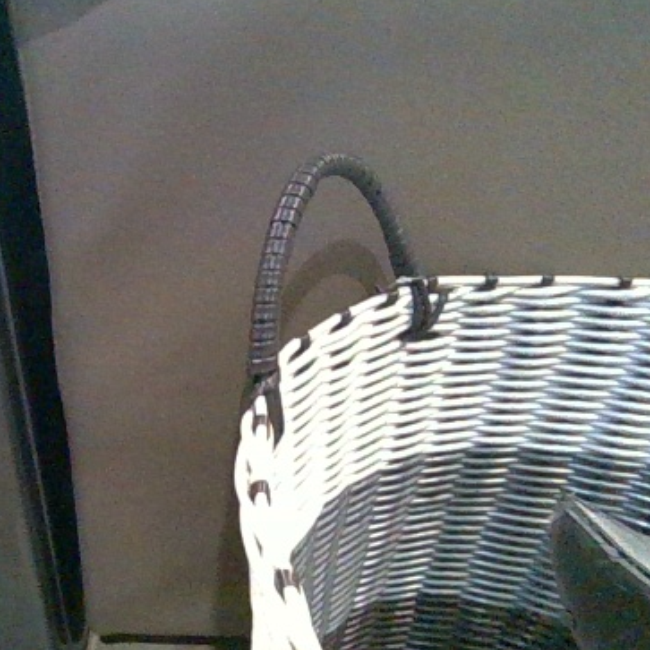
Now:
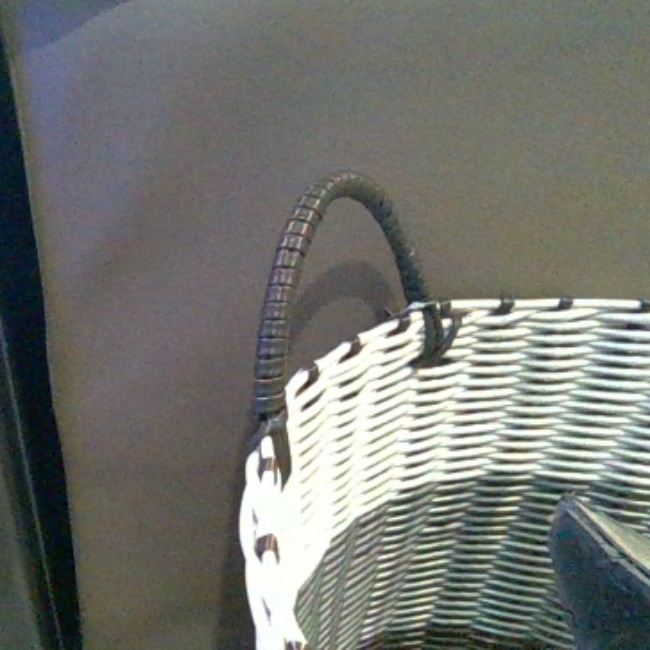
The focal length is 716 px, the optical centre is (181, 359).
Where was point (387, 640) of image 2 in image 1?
[379, 609]
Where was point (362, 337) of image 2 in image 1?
[352, 309]
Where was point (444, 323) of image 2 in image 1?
[432, 298]
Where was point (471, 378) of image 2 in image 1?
[458, 352]
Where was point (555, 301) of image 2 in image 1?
[538, 278]
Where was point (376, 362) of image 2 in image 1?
[366, 334]
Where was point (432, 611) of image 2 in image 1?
[422, 581]
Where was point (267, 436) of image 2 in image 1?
[261, 395]
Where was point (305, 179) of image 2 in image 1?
[297, 159]
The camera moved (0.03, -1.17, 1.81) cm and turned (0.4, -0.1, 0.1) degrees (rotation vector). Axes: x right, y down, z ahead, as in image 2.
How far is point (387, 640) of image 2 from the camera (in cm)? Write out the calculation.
Match in image 1: (379, 609)
Lens distortion: small
With the camera's turn undone = (379, 609) rotated by (-0.4, 0.1, -0.1) degrees = (381, 614)
Shift in y = 614 - 640 = -26 px
Pixels from centre = 614 - 359 = 255 px
Depth = (focal length * move down - pixels from centre * move ahead) / shift = (716 * (-1.17) - 255 * 1.81) / (-26) = (-837.72 - 461.55) / (-26) = -1299.27 / (-26) = 50.0 cm
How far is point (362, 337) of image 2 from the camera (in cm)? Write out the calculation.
Match in image 1: (352, 309)
Lens distortion: small
With the camera's turn undone = (352, 309) rotated by (-0.4, 0.1, -0.1) degrees = (353, 314)
Shift in y = 314 - 337 = -23 px
Pixels from centre = 314 - 359 = -45 px
Depth = (focal length * move down - pixels from centre * move ahead) / shift = (716 * (-1.17) - (-45) * 1.81) / (-23) = (-837.72 - (-81.45)) / (-23) = -756.27 / (-23) = 32.9 cm
